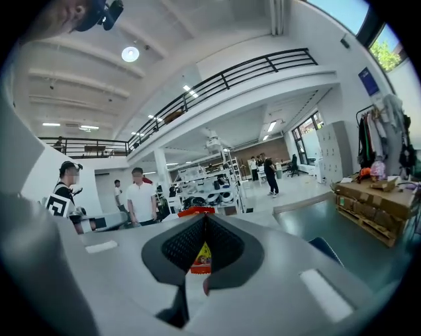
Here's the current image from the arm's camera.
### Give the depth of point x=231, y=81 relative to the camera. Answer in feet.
6.7 ft

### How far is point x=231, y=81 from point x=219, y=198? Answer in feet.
10.0 ft

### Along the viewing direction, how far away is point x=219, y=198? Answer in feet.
8.3 ft

